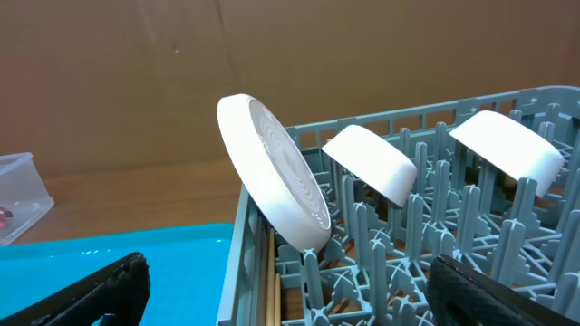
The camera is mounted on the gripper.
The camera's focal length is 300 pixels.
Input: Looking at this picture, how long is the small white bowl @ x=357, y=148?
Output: ~10.0 centimetres
